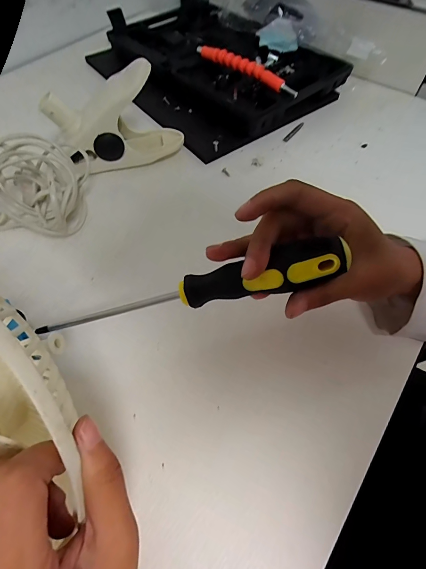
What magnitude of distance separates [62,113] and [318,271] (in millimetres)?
318

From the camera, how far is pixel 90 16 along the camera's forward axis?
57.7 cm

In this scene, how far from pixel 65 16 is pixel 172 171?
399 millimetres

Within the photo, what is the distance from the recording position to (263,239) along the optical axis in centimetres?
18.9

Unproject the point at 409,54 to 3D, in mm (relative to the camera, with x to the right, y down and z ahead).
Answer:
(328, -384, 531)

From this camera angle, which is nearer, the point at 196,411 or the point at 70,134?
the point at 196,411

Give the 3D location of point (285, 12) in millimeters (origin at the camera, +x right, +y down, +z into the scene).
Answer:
(112, -422, 492)

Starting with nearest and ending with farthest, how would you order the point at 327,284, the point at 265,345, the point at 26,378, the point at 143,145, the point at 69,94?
the point at 26,378 < the point at 327,284 < the point at 265,345 < the point at 143,145 < the point at 69,94

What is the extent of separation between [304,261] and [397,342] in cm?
14.4

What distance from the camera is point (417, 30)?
18.40 inches

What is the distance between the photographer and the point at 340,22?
43.4 cm

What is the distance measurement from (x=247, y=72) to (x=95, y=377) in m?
0.425

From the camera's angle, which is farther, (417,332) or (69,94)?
(69,94)

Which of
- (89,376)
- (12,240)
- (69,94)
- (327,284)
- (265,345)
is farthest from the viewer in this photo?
(69,94)

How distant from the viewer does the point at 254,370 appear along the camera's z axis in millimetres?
265

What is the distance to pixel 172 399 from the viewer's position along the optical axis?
0.253 metres

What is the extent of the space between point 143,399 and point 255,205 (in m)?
0.169

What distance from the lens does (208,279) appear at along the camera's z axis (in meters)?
0.208

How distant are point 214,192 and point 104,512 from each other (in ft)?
1.038

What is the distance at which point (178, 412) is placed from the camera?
250 millimetres

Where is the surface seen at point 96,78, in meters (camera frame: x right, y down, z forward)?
(-0.203, -0.358, 0.553)

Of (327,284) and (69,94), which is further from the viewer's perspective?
(69,94)

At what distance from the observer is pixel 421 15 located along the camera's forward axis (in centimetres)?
42.6
